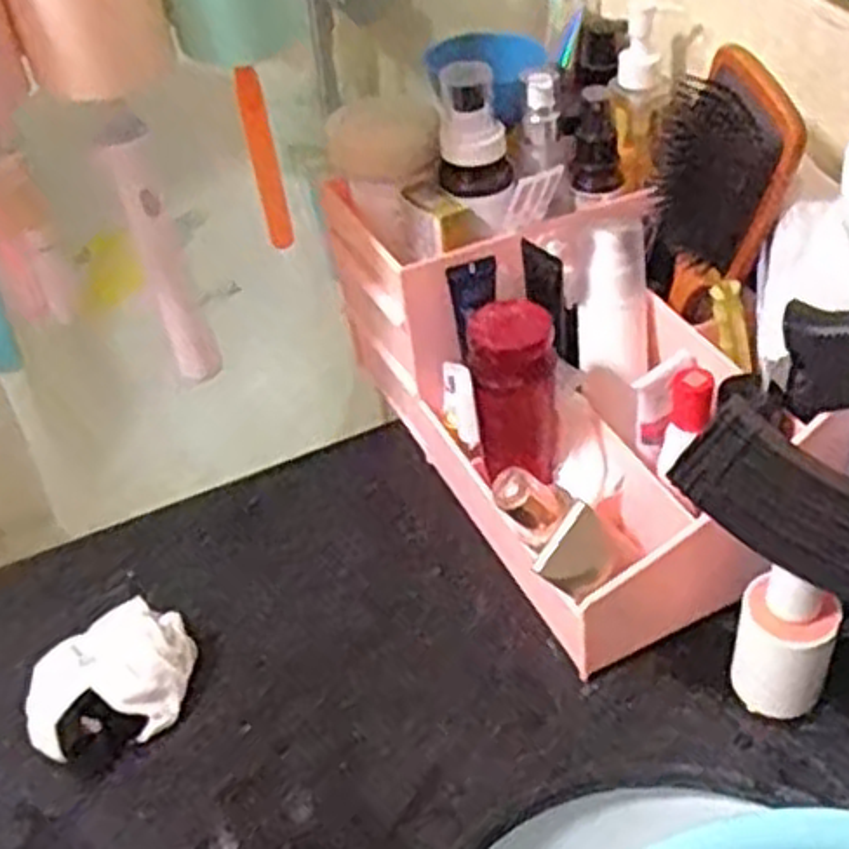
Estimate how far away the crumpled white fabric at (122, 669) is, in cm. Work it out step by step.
Edge pixels: (29, 742), (194, 639)
Real span ≈ 11.1 cm
Span in the image = √((194 − 29)² + (742 − 639)²) = 195 px
Focal length ≈ 1060 px
Depth = focal length × real span / span in the image = 1060 × 11.1 / 195 = 60.3 cm
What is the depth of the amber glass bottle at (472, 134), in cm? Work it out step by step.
Edge pixels: (481, 61), (481, 219)
Real span ≈ 10.1 cm
Span in the image = 219 − 61 = 158 px
Depth = focal length × real span / span in the image = 1060 × 10.1 / 158 = 67.8 cm
